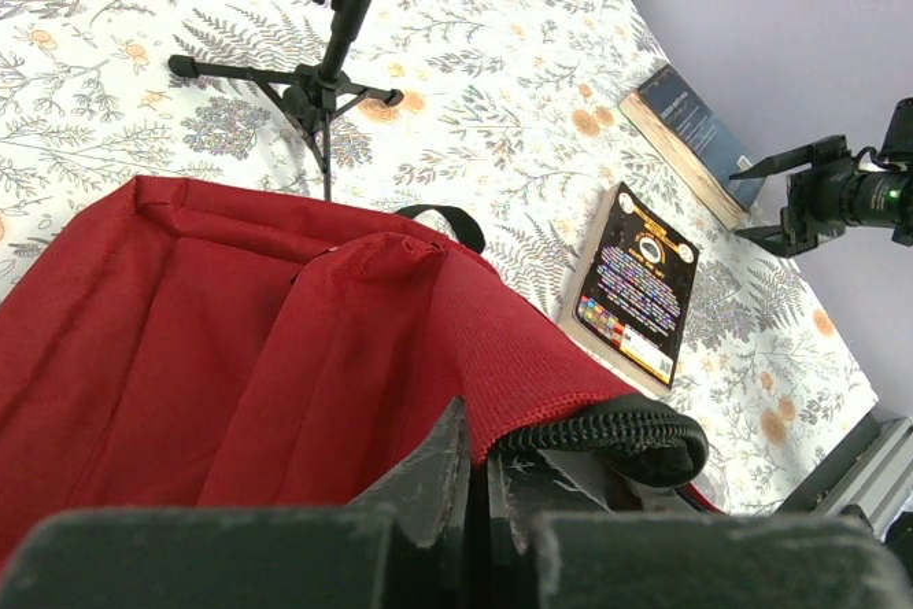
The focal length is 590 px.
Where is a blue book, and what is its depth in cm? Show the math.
Position in the image: (687, 133)
Opposite edges: (643, 84), (750, 204)
Span in the image = sqrt((750 - 643)**2 + (204 - 84)**2) = 161 px
True span ~ 20.5 cm
Distance from the camera = focal length * true span / span in the image = 590 * 20.5 / 161 = 75.1 cm
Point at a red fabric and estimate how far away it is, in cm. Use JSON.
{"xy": [170, 380], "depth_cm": 35.0}
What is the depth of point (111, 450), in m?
0.327
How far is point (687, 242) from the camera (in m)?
0.666
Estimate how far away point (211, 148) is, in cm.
44.9
